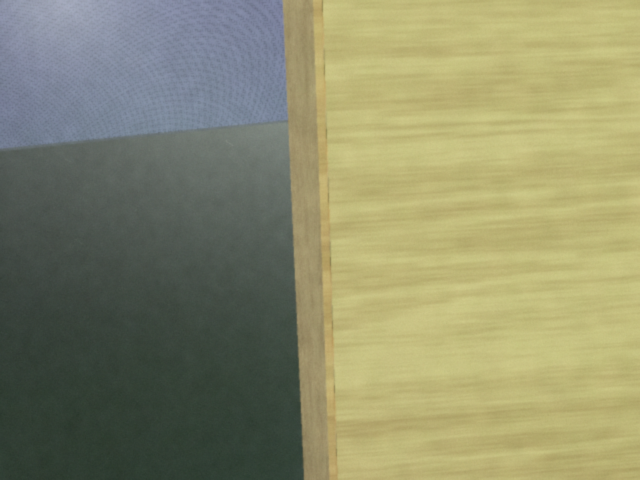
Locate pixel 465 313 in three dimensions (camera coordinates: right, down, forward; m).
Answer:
(0.071, 0.036, 0.395)

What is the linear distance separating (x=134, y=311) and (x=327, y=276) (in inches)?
27.27

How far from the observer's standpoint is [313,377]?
19.17 inches

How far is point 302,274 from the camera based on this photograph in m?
0.528

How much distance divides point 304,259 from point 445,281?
0.433 ft

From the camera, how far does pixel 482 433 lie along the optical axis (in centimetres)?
41.5

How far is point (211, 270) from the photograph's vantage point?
1.061 m

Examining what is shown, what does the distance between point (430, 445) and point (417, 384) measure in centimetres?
3.6

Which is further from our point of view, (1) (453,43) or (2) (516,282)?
(2) (516,282)

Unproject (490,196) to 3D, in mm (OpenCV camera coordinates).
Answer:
(80, -20, 379)

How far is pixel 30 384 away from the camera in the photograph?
3.279 ft

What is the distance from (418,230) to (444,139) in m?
0.044

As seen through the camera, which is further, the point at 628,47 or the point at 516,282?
the point at 516,282

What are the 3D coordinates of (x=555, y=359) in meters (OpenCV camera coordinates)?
(0.118, 0.060, 0.407)

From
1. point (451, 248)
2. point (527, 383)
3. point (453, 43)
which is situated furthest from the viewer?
point (527, 383)

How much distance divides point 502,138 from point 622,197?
6.7cm

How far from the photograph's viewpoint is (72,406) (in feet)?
3.376

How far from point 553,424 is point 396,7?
0.737 feet

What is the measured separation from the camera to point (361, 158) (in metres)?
0.367

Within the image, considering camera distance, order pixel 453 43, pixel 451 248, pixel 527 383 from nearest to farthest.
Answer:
pixel 453 43 < pixel 451 248 < pixel 527 383

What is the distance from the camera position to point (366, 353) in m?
0.396

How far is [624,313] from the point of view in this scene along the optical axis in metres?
0.404
